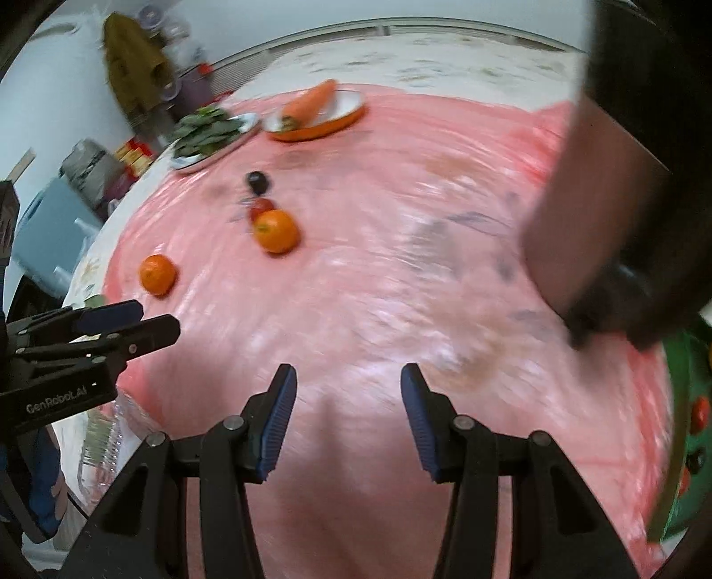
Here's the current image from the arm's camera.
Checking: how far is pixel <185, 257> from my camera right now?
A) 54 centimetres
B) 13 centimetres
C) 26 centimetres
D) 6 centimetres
C
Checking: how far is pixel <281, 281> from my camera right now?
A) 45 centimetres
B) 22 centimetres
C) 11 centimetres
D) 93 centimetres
B
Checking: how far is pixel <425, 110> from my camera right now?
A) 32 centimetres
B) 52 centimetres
A
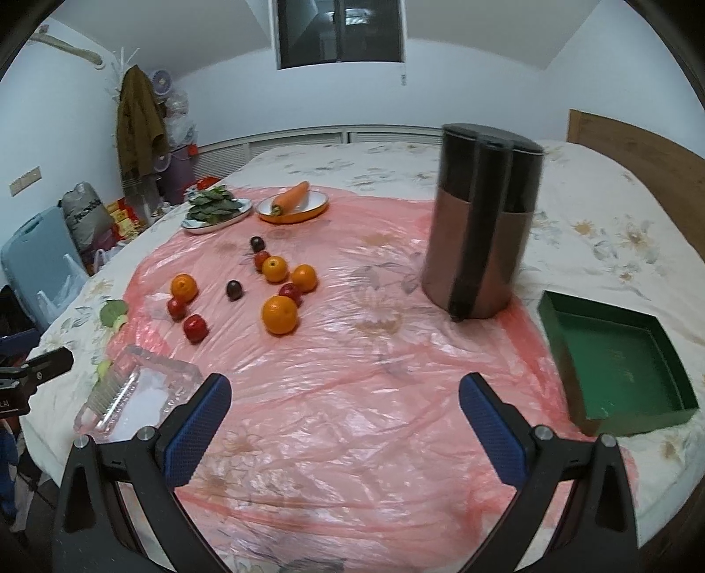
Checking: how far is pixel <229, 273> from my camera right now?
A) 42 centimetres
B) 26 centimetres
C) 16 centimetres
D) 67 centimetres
A
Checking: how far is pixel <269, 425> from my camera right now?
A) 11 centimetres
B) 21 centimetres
B
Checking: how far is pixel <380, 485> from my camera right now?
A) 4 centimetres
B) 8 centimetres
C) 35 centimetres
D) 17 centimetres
D
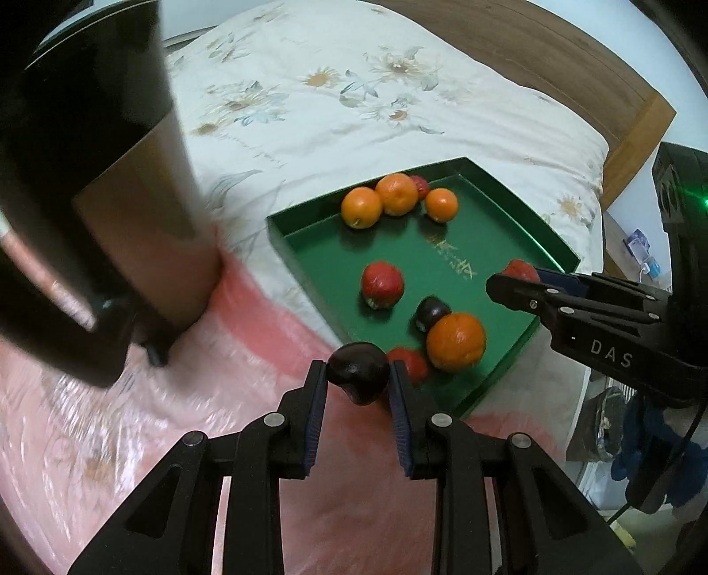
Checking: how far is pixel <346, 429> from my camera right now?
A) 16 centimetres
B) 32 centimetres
A
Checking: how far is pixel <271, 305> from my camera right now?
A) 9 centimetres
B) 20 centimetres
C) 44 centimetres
B
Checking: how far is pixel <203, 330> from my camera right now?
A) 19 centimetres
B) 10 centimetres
A
